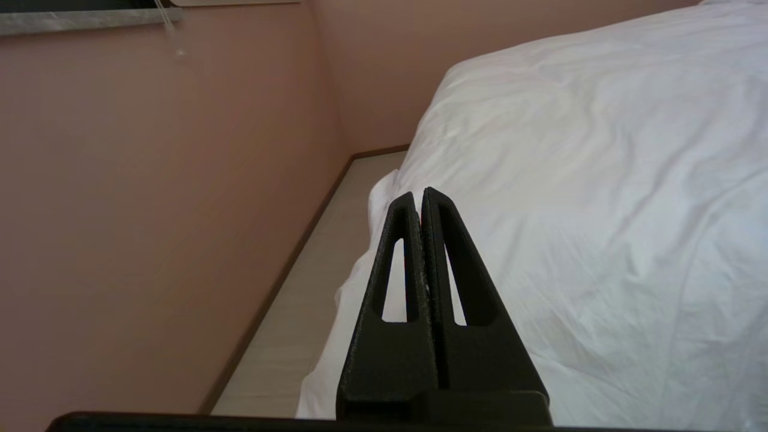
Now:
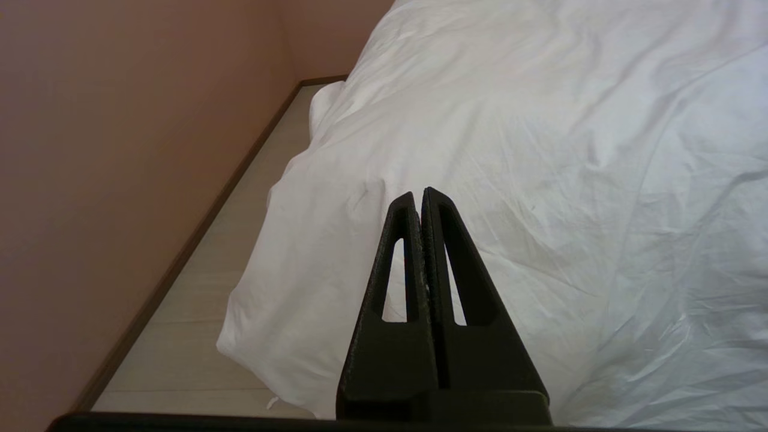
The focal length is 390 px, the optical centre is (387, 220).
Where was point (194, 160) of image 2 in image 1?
[260, 238]
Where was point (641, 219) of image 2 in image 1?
[685, 328]
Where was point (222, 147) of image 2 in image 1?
[284, 224]
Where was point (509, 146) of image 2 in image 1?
[553, 257]
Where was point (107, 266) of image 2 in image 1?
[187, 342]
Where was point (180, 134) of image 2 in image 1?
[250, 216]
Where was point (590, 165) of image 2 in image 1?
[630, 275]
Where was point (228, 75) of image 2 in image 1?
[289, 159]
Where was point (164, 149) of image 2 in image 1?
[236, 230]
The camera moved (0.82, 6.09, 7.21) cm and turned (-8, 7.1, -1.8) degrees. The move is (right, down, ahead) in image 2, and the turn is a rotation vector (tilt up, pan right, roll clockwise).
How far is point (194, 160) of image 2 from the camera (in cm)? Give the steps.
In image 1: (260, 238)
Lens distortion: small
Without the rotation = (260, 238) rotated by (8, -7.1, 1.8) degrees = (204, 178)
Shift in y = 178 - 160 = 18 px
Pixels from centre = 178 - 220 = -42 px
Depth = (focal length * move down - pixels from centre * move ahead) / shift = (390 * 6.09 - (-42) * 7.21) / 18 = (2375.1 - (-302.82)) / 18 = 2677.92 / 18 = 148.8 cm
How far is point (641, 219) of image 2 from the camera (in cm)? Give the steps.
In image 1: (685, 328)
Lens distortion: small
Without the rotation = (685, 328) rotated by (8, -7.1, 1.8) degrees = (606, 273)
Shift in y = 273 - 219 = 54 px
Pixels from centre = 273 - 220 = 53 px
Depth = (focal length * move down - pixels from centre * move ahead) / shift = (390 * 6.09 - 53 * 7.21) / 54 = (2375.1 - 382.13) / 54 = 1992.97 / 54 = 36.9 cm
